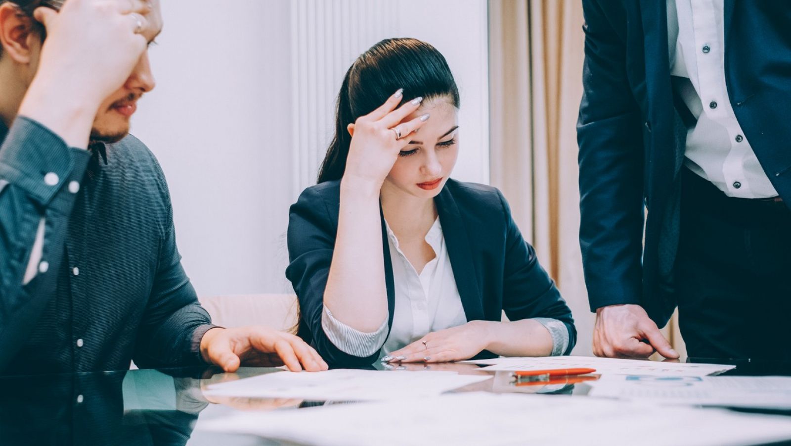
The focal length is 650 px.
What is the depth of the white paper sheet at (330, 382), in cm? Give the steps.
Opposite edges: (207, 386), (471, 384)
Real span parallel to the image plane ≈ 30.3 cm
Span in the image = sqrt((471 - 207)^2 + (386 - 384)^2) = 264 px
Distance = focal length * real span / span in the image = 650 * 30.3 / 264 = 74.6 cm
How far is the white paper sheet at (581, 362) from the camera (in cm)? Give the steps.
Opposite edges: (462, 362), (733, 368)
Real span parallel to the image plane ≈ 37.0 cm
Span in the image = sqrt((733 - 462)^2 + (368 - 362)^2) = 271 px
Distance = focal length * real span / span in the image = 650 * 37.0 / 271 = 88.7 cm
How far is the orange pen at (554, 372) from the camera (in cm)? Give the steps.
Opposite edges: (513, 374), (596, 371)
Real span parallel to the image plane ≈ 9.9 cm
Span in the image = sqrt((596 - 513)^2 + (374 - 371)^2) = 83 px
Distance = focal length * real span / span in the image = 650 * 9.9 / 83 = 77.5 cm
